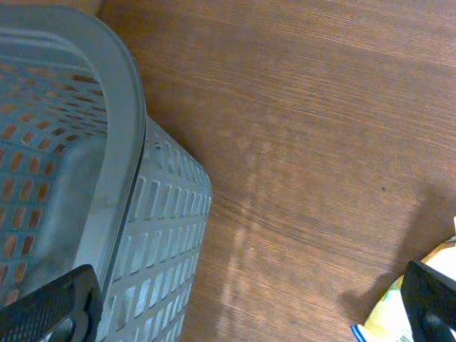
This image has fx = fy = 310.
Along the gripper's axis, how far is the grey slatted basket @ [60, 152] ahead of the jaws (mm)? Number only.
320
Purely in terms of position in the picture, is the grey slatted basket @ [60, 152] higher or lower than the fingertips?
Higher
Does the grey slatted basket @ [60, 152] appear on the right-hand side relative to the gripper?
No
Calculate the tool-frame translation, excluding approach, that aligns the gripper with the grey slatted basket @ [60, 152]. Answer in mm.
left 266 and down 90
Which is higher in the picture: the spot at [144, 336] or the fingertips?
The fingertips
